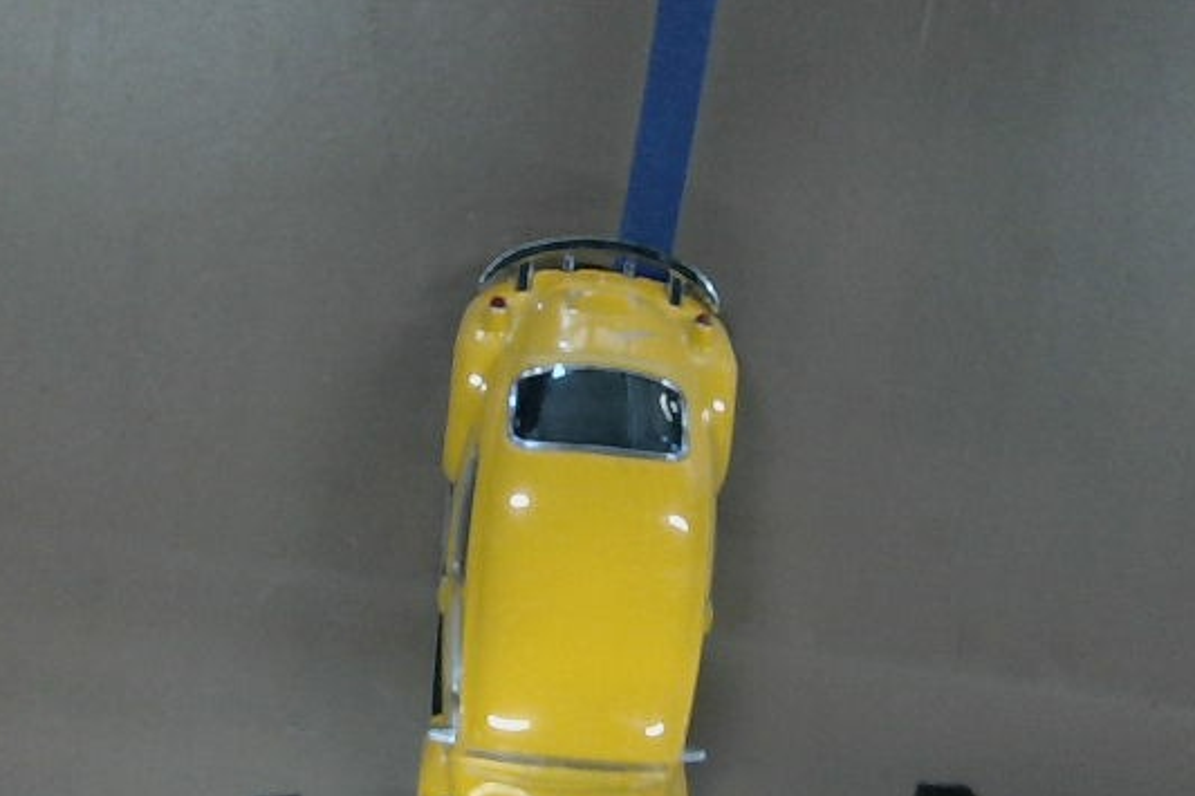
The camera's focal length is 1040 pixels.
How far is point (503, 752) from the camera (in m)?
0.16
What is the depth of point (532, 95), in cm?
18.5
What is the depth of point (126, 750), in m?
0.20
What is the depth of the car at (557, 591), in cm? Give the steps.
Real size ≈ 4.3 cm
Opposite edges: (440, 578), (709, 608)
Size in pixels = sqrt((709 - 440)^2 + (608 - 578)^2) = 271 px
Depth = focal length * real size / size in pixels = 1040 * 4.3 / 271 = 16.5 cm
